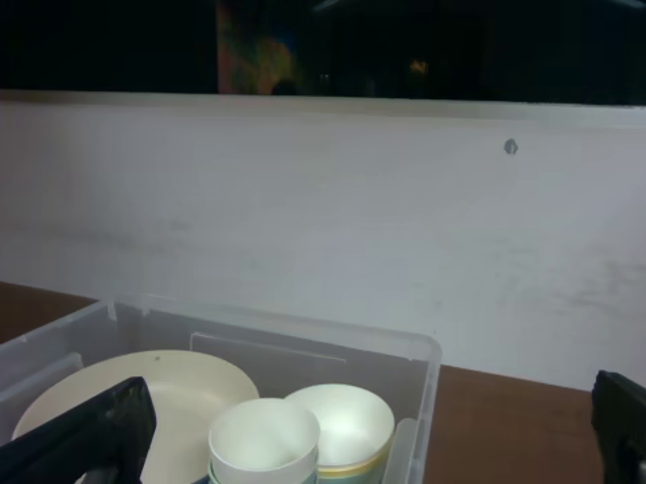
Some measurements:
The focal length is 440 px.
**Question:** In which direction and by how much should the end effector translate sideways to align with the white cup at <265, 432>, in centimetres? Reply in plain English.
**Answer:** In the left-right direction, the white cup at <265, 432> is displaced from the claw by 7 centimetres left.

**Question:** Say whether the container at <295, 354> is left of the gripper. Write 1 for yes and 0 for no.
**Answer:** 1

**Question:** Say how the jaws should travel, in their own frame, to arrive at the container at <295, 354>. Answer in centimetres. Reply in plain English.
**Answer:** The TCP reaches the container at <295, 354> after a tool-frame translation of 8 centimetres left, 25 centimetres down and 32 centimetres forward.

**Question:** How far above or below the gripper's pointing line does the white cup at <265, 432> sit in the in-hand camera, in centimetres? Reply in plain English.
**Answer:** The gripper-frame vertical offset from the gripper line to the white cup at <265, 432> comes out to 19 centimetres down.

